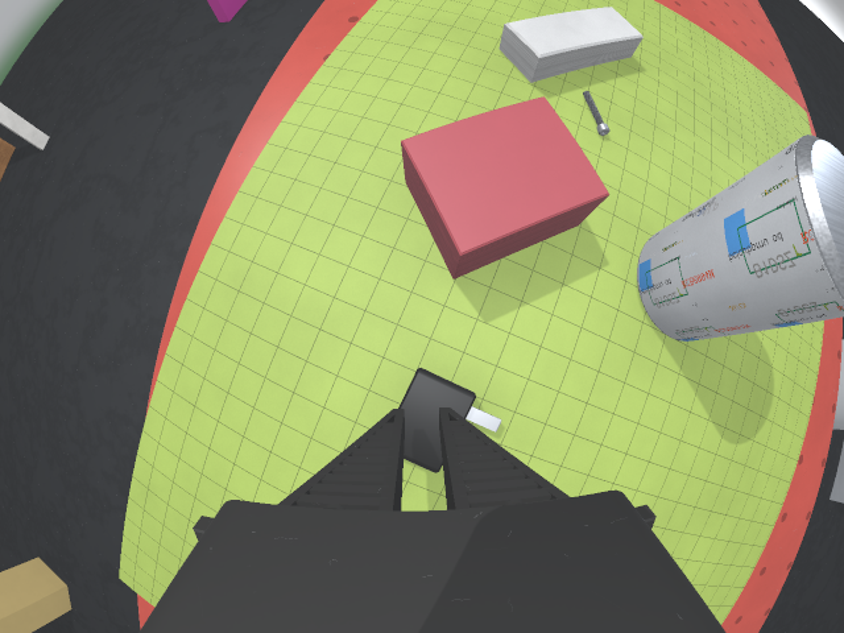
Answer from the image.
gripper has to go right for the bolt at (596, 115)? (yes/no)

yes

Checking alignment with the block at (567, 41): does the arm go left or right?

right

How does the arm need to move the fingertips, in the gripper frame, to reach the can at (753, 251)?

4.6 in to the right; 2.8 in up; 1.5 in back

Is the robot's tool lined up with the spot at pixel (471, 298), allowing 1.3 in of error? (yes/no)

no

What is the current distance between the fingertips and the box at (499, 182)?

4.0 in

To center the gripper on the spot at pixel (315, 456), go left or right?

left

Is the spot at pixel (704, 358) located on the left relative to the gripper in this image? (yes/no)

no

